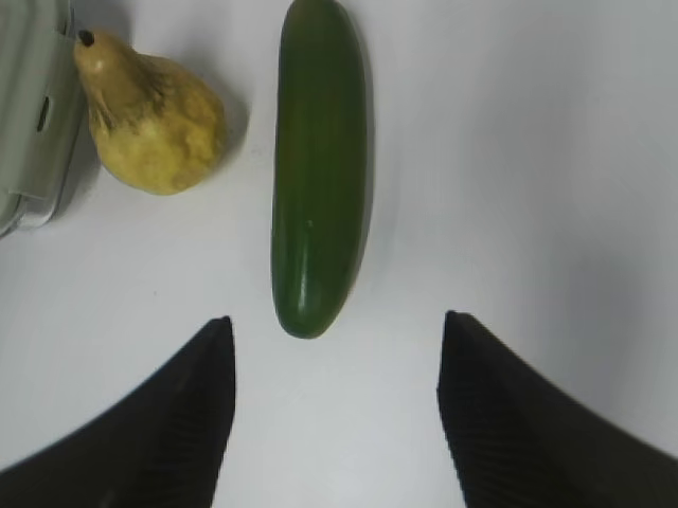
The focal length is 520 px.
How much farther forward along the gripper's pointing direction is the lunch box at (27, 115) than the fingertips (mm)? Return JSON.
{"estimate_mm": 164}
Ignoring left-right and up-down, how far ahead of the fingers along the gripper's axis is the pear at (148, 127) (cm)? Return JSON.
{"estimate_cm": 14.5}
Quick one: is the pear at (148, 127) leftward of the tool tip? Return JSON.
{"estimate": true}
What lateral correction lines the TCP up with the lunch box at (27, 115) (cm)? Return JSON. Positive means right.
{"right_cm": -14.9}
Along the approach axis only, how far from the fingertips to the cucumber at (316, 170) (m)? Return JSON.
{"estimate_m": 0.141}
